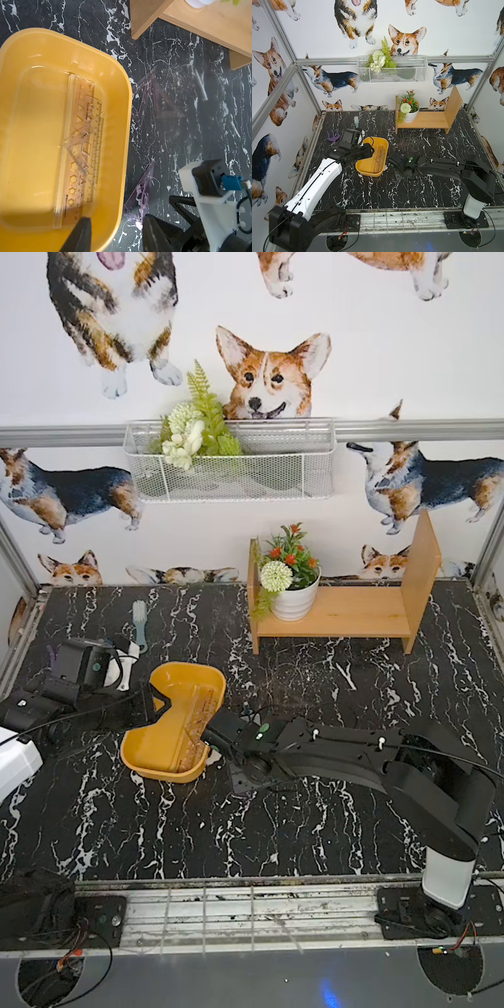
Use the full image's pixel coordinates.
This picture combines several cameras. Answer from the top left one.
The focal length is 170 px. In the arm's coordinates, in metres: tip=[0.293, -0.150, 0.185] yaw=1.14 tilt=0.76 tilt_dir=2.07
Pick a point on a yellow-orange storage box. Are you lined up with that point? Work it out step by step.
Yellow-orange storage box: at (29, 141)
Spot straight below the gripper: (60, 181)
Gap right in the image ≈ -0.043 m
Gap up in the image ≈ 0.054 m
Image right, in the arm's axes = (cos(yaw), sin(yaw)) = (cos(1.14), sin(1.14)) = (0.418, 0.909)
Image up, in the arm's axes = (-sin(yaw), cos(yaw)) = (-0.909, 0.418)
Move = gap right * image right + gap up * image up = -0.043 * (0.418, 0.909) + 0.054 * (-0.909, 0.418) = (-0.067, -0.017) m
Goal = tip + move = (0.293, -0.150) + (-0.067, -0.017) = (0.226, -0.167) m
Distance to move = sqrt((-0.067)^2 + (-0.017)^2) = 0.069 m
Lined up (within 0.02 m)? 0.069 >= 0.02, so no
